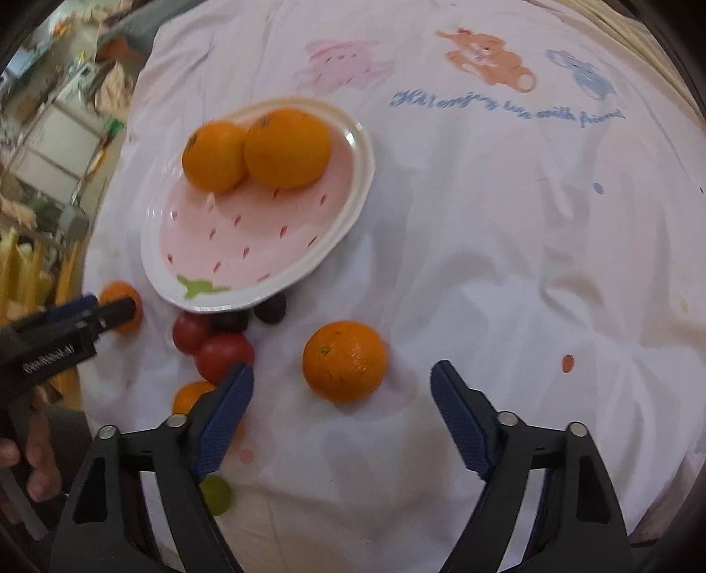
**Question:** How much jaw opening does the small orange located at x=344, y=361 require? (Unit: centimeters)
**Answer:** Measured across, the small orange located at x=344, y=361 comes to 4.1 centimetres.

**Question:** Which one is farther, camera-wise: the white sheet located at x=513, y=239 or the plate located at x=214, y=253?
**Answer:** For the white sheet located at x=513, y=239 versus the plate located at x=214, y=253, the deeper object is the plate.

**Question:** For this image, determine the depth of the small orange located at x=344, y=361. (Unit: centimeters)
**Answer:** Seen from the camera, the small orange located at x=344, y=361 lies at a depth of 12.3 centimetres.

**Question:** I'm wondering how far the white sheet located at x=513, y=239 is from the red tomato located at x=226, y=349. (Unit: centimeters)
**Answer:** From the red tomato located at x=226, y=349 to the white sheet located at x=513, y=239 it is 18.9 centimetres.

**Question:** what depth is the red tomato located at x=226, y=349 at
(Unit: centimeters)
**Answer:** The camera is separated from the red tomato located at x=226, y=349 by 15.1 centimetres.

